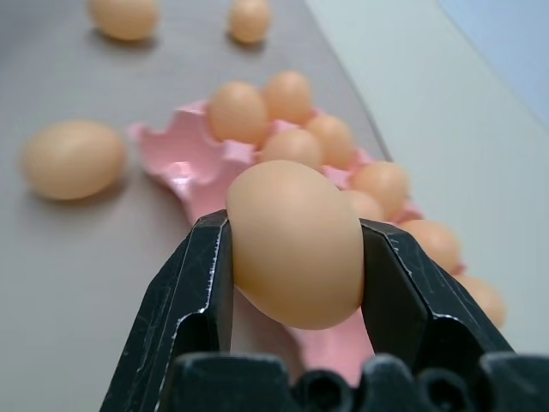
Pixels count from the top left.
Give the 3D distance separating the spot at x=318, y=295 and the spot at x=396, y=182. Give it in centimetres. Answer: 16.7 cm
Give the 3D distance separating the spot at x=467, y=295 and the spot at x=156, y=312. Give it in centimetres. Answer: 6.0 cm
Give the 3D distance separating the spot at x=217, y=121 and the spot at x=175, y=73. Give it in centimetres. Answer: 9.5 cm
